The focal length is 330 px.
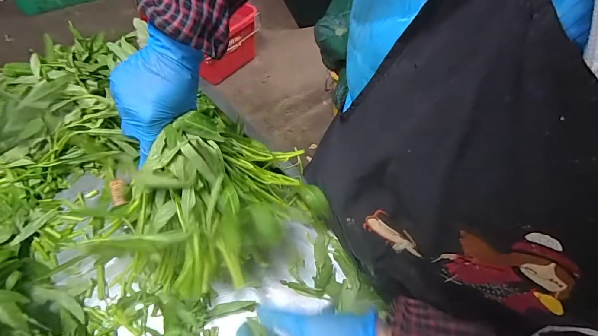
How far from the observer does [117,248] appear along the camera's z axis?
1.147 ft

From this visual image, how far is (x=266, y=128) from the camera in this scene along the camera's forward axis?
1673 millimetres

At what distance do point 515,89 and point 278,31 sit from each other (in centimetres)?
220.8

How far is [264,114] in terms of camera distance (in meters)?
1.733

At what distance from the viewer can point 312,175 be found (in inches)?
19.95

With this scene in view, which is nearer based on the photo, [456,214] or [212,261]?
[456,214]

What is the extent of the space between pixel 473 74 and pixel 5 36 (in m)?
2.700

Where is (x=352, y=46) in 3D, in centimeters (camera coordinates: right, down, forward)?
(4.6, -10.5, 28.3)

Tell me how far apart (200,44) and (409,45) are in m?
0.207

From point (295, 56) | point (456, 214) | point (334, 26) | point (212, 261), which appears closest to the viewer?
point (456, 214)

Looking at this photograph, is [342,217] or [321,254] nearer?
[342,217]

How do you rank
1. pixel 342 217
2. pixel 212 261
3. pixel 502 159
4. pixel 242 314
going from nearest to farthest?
pixel 502 159 < pixel 342 217 < pixel 212 261 < pixel 242 314

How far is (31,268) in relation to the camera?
456 mm

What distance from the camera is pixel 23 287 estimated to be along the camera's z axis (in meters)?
0.435

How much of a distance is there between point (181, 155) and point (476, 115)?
0.274 meters

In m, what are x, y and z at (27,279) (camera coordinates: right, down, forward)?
(-0.367, 0.152, 0.444)

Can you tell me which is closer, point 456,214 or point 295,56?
point 456,214

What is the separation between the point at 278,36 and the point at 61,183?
184.4cm

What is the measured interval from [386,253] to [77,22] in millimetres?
2595

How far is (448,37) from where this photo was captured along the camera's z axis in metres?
0.178

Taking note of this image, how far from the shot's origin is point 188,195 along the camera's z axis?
13.71 inches

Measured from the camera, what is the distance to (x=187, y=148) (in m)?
0.339

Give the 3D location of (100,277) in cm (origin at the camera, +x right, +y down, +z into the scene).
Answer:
(-27.7, 15.3, 45.8)
